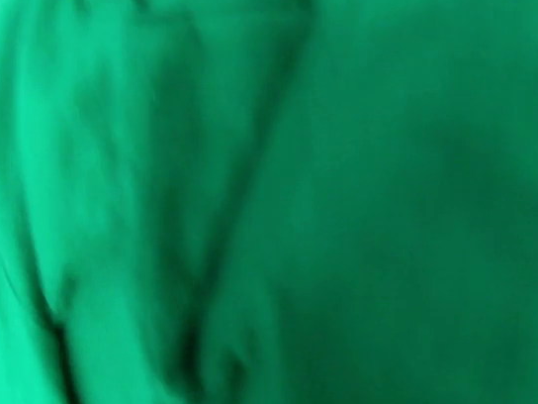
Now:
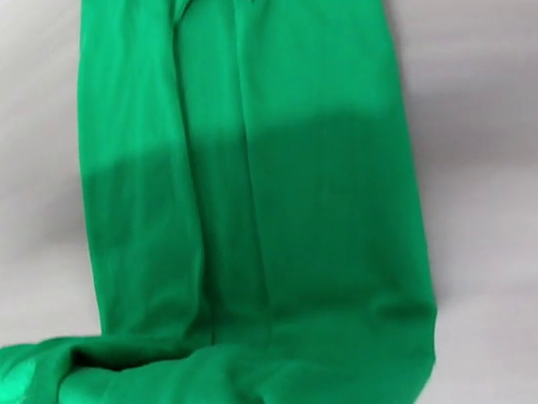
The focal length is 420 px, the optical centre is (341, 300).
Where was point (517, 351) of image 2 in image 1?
out of view
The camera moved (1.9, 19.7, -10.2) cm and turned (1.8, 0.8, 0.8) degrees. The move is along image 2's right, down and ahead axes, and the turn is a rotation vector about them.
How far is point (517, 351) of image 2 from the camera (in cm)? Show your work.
Same point in image 1: out of view, so can't triangulate
Depth by eye ~ 20.8 cm
